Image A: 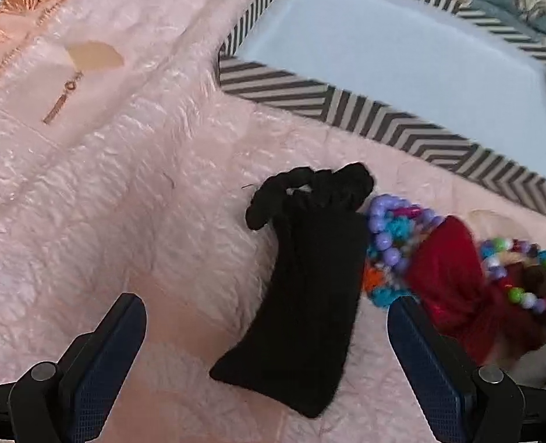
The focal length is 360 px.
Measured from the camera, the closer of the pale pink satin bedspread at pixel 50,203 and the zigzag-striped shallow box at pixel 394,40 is the pale pink satin bedspread.
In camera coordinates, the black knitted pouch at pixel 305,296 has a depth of 6 in.
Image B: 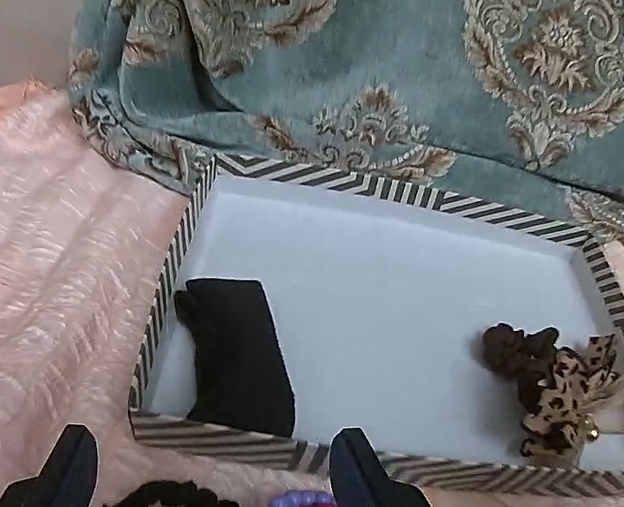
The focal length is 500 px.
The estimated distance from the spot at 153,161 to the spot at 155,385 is 9 in.
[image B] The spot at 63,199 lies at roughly 14 in from the camera.
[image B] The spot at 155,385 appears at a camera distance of 10 in.
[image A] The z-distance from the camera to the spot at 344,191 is 7 in.
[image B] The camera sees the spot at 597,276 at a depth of 15 in.
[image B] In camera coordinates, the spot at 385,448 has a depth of 10 in.
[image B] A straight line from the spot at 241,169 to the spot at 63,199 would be 6 in long.
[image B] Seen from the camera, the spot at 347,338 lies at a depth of 12 in.
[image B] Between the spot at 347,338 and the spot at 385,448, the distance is 3 in.
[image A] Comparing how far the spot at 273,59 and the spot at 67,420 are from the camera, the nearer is the spot at 67,420.
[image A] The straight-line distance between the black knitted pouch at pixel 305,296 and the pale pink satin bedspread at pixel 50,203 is 5 in.
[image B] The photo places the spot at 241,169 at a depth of 15 in.
